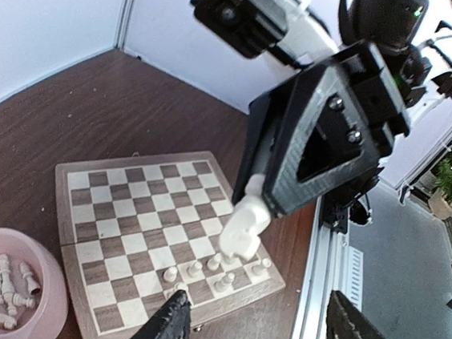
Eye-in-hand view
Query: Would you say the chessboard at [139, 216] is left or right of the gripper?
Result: Hmm, left.
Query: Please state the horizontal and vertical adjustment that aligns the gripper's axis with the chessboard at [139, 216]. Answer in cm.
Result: The gripper should go 17.1 cm left and 12.8 cm down.
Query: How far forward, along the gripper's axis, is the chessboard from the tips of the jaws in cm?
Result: 23.0 cm forward.
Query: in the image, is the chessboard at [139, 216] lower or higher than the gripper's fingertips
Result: In the image, the chessboard at [139, 216] appears higher than the gripper's fingertips.
